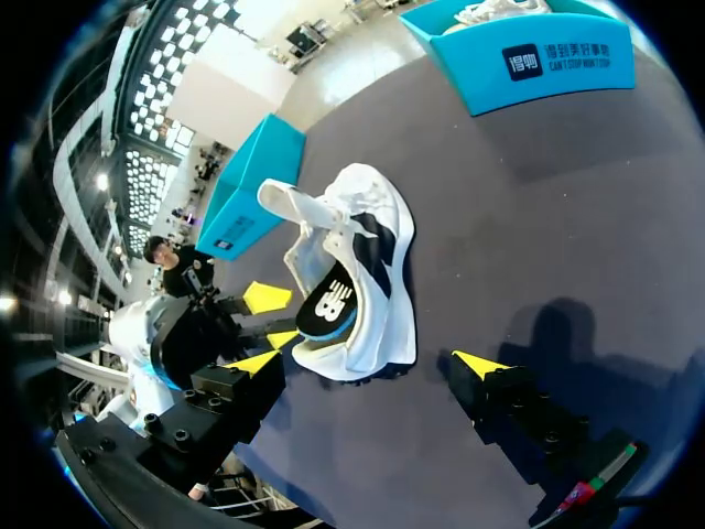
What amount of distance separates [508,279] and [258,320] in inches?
19.06

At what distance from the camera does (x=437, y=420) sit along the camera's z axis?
202mm

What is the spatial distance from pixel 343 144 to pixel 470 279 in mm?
390

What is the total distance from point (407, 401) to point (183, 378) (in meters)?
0.237

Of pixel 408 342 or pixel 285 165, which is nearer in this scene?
pixel 408 342

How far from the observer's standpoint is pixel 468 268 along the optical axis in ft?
0.755

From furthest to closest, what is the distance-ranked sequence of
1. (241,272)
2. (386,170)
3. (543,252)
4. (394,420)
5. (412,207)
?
(241,272)
(386,170)
(412,207)
(394,420)
(543,252)

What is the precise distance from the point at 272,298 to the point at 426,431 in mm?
213

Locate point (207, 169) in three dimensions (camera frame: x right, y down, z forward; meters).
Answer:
(-5.063, -3.214, 5.509)

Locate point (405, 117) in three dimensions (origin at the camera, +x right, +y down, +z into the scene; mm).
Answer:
(69, -279, 351)

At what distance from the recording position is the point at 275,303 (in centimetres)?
19.0

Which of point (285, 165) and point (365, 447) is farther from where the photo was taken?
point (285, 165)

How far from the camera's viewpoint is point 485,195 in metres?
0.235

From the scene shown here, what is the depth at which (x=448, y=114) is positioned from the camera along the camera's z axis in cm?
29.3

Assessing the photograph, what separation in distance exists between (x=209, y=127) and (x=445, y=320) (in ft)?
21.684

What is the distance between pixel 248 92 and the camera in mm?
3516

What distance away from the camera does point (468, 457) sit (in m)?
0.166

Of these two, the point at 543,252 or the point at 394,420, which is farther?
the point at 394,420

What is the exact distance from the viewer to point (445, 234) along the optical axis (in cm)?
25.6

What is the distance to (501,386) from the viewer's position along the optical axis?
0.063 meters

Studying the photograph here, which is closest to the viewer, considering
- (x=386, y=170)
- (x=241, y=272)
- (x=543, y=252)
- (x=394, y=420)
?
(x=543, y=252)

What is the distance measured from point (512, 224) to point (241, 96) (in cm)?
596.8

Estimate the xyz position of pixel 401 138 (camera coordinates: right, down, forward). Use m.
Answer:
(0.056, -0.223, 0.342)
